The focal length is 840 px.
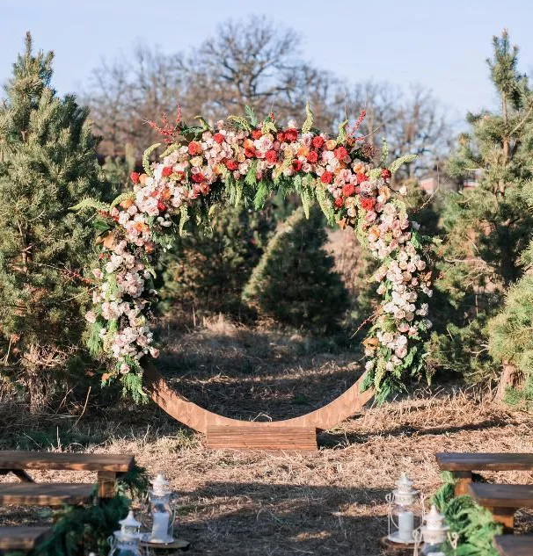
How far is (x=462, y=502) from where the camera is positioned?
399 cm

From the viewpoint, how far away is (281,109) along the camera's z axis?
31625 millimetres

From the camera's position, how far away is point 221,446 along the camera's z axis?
603cm

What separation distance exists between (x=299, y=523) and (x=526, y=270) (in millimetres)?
3797

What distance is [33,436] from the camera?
242 inches

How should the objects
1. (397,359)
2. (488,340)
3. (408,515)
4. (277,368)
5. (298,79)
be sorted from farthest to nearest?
(298,79)
(277,368)
(488,340)
(397,359)
(408,515)

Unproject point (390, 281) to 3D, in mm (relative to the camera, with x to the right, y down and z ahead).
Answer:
(890, 25, 5992)

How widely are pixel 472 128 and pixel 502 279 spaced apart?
141 cm

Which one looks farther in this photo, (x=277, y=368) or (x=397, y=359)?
(x=277, y=368)

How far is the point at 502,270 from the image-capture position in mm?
7547

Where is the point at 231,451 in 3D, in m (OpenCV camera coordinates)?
(-0.25, 1.24, 5.97)

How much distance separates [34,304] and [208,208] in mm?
1509

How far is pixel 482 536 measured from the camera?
3521mm

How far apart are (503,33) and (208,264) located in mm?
5088

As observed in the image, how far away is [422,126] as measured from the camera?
3638 cm

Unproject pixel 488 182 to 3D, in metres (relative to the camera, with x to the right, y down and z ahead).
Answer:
(2.00, -0.86, 7.53)

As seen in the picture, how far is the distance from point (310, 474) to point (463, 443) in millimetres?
1446

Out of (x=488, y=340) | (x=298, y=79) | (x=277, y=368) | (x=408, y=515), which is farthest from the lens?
(x=298, y=79)

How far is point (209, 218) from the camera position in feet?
20.6

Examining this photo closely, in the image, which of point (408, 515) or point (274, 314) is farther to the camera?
point (274, 314)

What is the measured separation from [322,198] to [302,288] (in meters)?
4.47

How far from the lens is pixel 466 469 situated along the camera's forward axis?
4.23 m

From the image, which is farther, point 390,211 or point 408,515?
point 390,211
